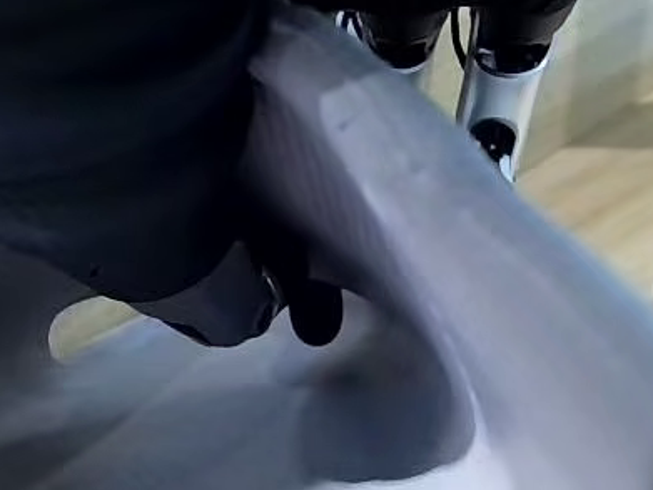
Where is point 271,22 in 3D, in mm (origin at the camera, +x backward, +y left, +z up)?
(-74, 7, 30)

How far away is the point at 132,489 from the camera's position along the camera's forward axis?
10.9 centimetres

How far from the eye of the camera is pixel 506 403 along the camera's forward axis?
0.195 ft

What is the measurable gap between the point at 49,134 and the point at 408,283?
0.043 m

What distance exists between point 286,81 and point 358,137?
13mm

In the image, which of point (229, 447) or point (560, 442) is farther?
point (229, 447)

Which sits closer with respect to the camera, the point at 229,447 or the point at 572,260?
the point at 572,260

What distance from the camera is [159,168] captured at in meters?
0.065

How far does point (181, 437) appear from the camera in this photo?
0.386 ft

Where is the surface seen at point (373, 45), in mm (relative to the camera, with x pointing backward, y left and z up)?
(-116, -10, 43)

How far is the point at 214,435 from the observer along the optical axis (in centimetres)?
11.5

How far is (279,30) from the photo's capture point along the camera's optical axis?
0.073m

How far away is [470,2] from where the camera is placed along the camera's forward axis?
0.084 meters

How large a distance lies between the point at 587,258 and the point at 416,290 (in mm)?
20

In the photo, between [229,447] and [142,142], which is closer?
[142,142]

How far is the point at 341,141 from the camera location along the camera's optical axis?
6.7cm

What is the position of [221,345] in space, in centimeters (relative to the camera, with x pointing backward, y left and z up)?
(-10.0, 2.0, -1.9)

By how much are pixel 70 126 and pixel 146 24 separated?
13mm

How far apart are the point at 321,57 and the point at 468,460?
0.210ft

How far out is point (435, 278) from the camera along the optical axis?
6.2 centimetres
